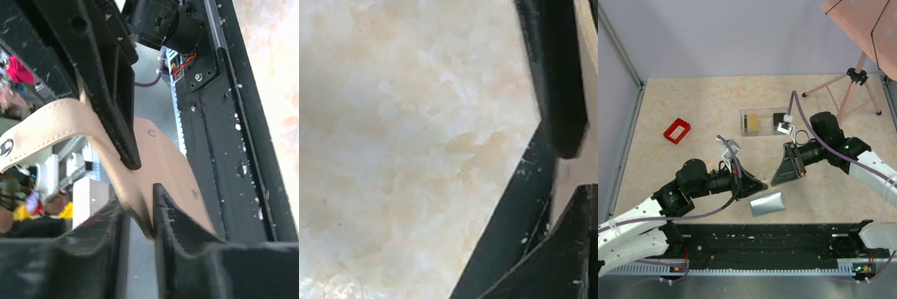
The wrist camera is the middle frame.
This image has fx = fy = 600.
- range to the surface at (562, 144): 6 inches.
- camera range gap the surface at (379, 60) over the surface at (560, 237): 13 inches.
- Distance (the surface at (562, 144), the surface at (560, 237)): 2 inches.
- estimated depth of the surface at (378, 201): 15 inches.
